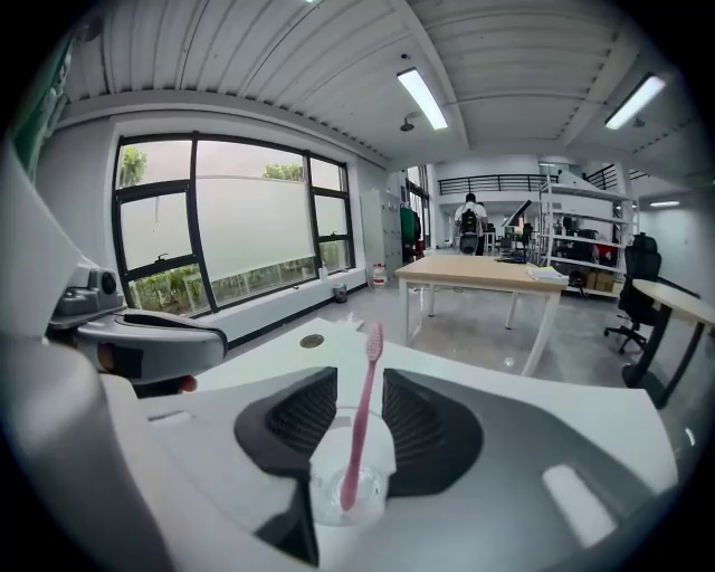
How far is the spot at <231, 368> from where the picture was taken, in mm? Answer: approx. 282 mm
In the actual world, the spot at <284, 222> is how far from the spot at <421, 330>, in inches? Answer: approx. 92.3 in
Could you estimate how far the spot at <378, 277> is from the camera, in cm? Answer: approx. 301.4 cm
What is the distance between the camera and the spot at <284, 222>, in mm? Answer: approx. 2282 mm
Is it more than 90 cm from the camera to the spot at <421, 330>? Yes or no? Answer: yes
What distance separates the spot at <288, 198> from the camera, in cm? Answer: approx. 226.2 cm
